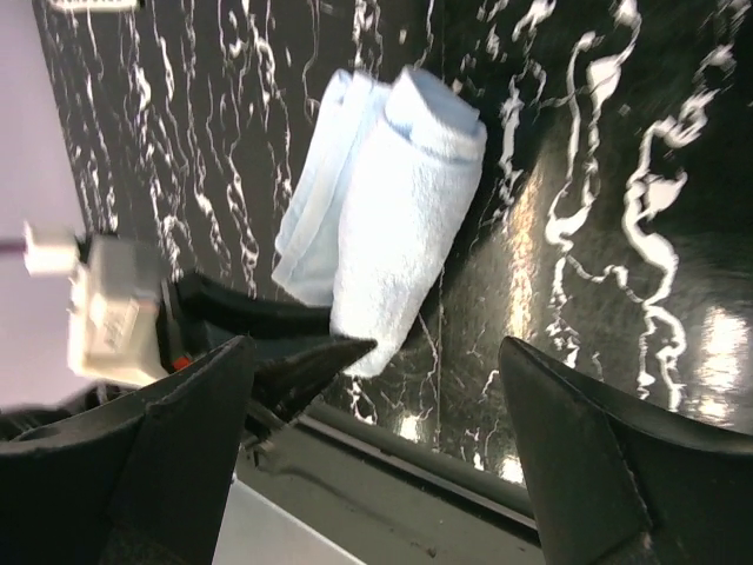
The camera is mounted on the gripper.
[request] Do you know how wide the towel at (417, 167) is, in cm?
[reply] approximately 6.4 centimeters
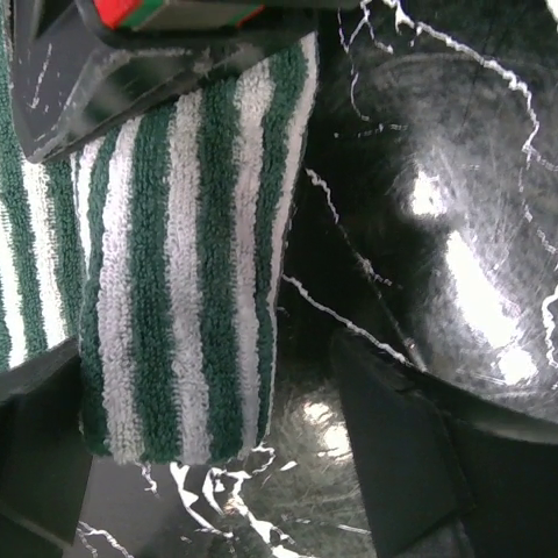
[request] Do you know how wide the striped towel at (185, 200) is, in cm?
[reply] approximately 5.4 centimeters
